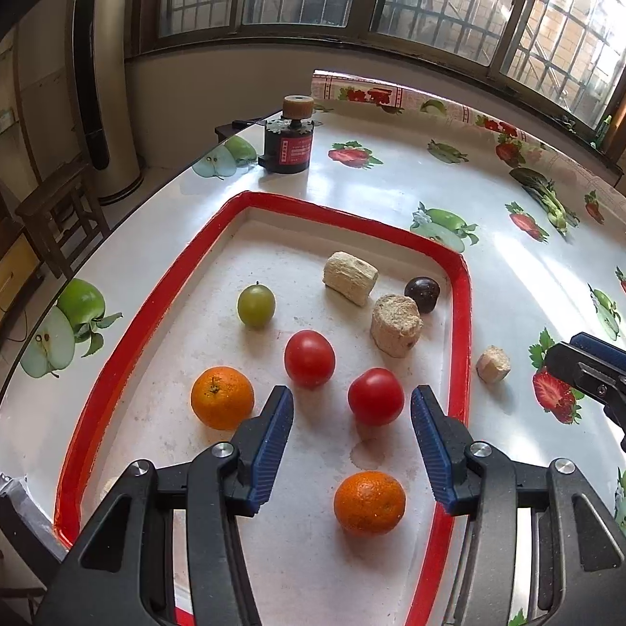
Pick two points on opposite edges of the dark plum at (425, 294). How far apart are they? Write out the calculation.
Physical span ≈ 2.7 cm
Edges: (412, 278), (435, 306)
Span in pixels = √((435 − 412)² + (306 − 278)²) = 36 px
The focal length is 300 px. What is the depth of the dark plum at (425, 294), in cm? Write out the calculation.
Distance = focal length × physical span ÷ span in pixels = 300 × 2.7 ÷ 36 = 22.5 cm
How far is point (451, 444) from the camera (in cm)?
8.0
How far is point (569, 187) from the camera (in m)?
0.494
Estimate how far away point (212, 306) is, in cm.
19.6
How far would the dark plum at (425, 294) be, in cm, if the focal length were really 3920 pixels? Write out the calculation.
Distance = focal length × physical span ÷ span in pixels = 3920 × 2.7 ÷ 36 = 294.0 cm
